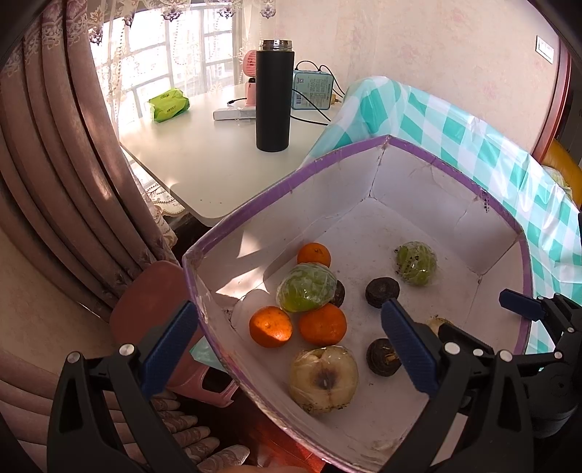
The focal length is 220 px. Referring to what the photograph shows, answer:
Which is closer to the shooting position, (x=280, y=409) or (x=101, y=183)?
(x=280, y=409)

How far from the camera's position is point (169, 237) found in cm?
85.8

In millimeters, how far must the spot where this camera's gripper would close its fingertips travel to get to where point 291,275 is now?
81

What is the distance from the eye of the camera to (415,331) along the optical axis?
75 millimetres

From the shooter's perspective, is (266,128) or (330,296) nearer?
(330,296)

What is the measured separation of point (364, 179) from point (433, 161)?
108 millimetres

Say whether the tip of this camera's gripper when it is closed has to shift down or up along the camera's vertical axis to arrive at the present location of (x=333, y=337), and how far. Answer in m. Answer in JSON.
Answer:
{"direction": "down", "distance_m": 0.056}

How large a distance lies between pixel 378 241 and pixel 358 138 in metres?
0.150

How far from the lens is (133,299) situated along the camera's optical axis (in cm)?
44.6

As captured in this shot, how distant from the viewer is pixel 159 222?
2.672ft

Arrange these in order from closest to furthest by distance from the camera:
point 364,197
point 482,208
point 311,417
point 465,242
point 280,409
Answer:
point 280,409 < point 311,417 < point 482,208 < point 465,242 < point 364,197

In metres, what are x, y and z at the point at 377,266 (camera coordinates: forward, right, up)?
(0.275, 0.113, -0.034)

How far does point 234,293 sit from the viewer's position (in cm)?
22.7

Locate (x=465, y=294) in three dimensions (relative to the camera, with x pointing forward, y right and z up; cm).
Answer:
(24.4, 25.1, -7.8)

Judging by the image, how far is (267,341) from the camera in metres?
0.192

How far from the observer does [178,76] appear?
73.5 cm

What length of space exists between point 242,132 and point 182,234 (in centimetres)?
72.7

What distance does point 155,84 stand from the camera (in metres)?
0.683

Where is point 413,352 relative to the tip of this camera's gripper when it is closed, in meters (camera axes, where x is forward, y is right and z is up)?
(-0.059, 0.049, -0.010)

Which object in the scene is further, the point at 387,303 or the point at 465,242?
the point at 465,242

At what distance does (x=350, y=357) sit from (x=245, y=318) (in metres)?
0.117

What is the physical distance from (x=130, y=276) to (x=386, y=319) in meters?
0.719

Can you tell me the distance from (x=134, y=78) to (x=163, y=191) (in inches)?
22.66

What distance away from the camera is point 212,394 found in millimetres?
525

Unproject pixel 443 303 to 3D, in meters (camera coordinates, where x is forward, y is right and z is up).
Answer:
(0.238, 0.204, -0.085)

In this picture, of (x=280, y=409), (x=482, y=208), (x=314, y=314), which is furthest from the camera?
(x=482, y=208)

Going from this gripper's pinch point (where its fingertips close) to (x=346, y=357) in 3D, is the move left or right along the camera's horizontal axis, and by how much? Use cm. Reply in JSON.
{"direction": "right", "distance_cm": 5.0}
